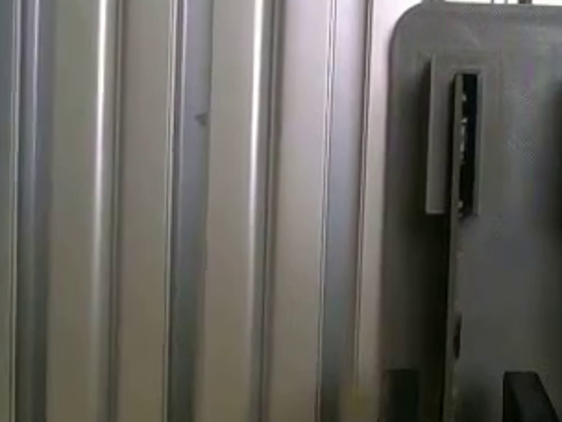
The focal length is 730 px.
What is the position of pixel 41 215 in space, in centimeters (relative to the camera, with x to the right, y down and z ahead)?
(-6.2, 0.1, 20.4)

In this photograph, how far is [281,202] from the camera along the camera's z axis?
0.627 ft

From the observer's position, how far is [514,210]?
173mm

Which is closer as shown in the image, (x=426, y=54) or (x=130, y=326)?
(x=426, y=54)

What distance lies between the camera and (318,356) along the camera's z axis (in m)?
0.191

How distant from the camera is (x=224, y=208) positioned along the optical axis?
7.63 inches

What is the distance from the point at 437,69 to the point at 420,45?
2.0cm

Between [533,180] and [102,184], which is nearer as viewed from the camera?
[533,180]

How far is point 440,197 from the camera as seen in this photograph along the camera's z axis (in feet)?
0.518

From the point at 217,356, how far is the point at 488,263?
0.245 feet

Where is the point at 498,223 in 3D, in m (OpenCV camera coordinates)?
(0.053, 0.003, 0.174)

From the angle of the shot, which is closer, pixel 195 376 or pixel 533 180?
pixel 533 180

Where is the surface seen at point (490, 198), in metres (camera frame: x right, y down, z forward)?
(0.051, -0.003, 0.174)

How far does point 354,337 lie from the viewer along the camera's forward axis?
18.9 cm

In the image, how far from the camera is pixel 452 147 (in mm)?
155

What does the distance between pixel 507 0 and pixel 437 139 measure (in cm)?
4.9

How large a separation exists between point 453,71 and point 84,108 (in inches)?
3.87

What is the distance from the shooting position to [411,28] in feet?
0.576

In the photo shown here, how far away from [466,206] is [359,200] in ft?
0.124

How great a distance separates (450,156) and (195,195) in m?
0.071

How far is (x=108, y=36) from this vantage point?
0.644ft
